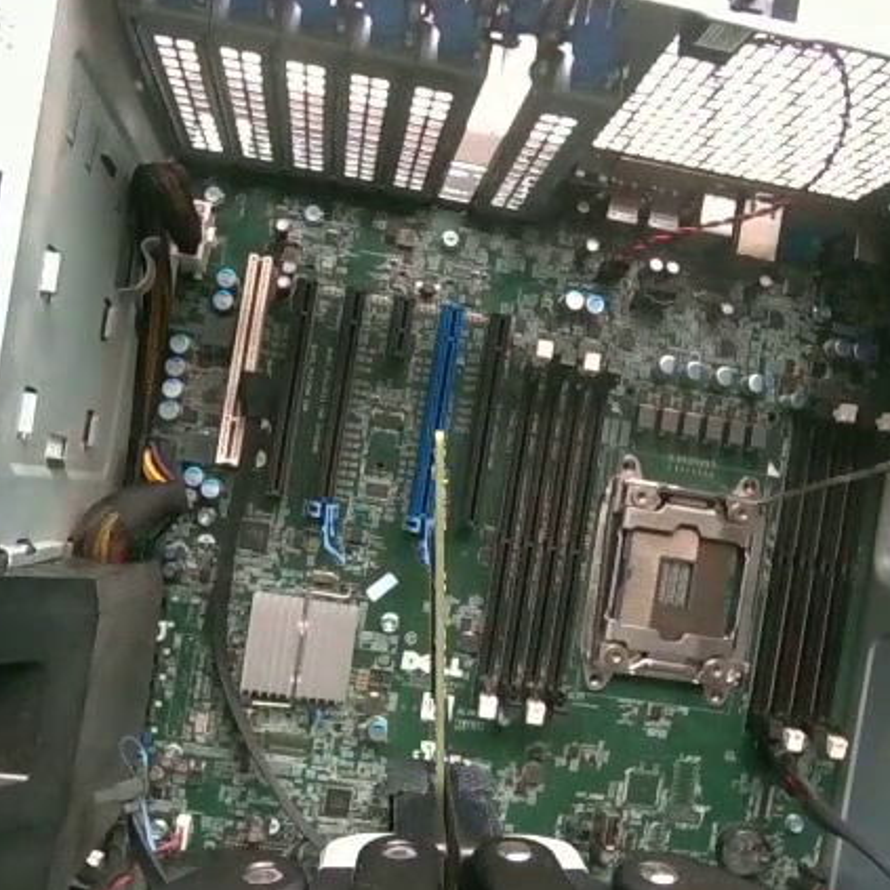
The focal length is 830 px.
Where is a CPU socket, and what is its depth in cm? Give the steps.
Pixel: (678, 550)
Opposite edges: (662, 678), (685, 488)
Size in pixels = √((685 - 662)² + (678 - 488)²) = 191 px
Real size ≈ 8.4 cm
Distance = focal length · real size / size in pixels = 830 · 8.4 / 191 = 36.5 cm
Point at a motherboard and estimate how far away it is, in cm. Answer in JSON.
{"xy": [630, 396], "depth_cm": 36.3}
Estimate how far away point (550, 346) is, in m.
0.340
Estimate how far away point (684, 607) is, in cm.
36.3
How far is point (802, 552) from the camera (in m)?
0.368
